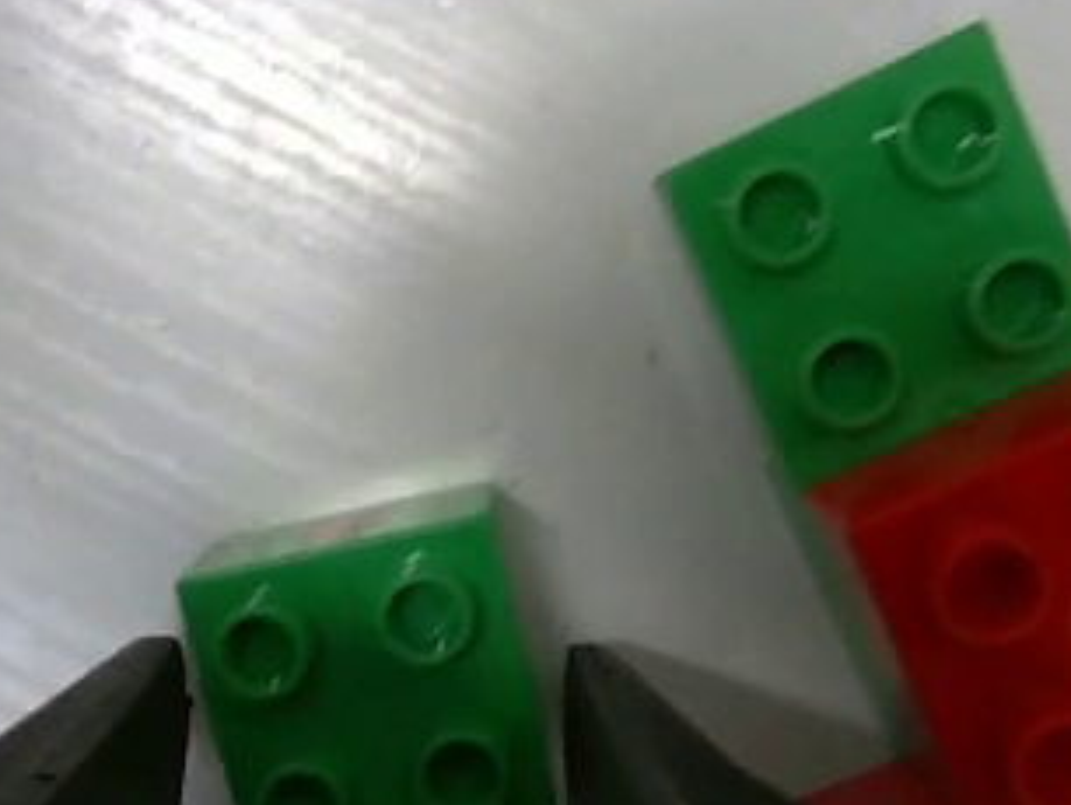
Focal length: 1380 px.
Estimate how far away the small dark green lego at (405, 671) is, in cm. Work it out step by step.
Real span ≈ 3.2 cm
Edge pixels: (203, 710), (533, 647)
Apparent span = sqrt((533 - 203)^2 + (710 - 647)^2) = 336 px
Depth = focal length * real span / apparent span = 1380 * 3.2 / 336 = 13.1 cm
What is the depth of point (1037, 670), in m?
0.110
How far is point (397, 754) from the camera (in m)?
0.131
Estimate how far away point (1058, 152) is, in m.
0.138
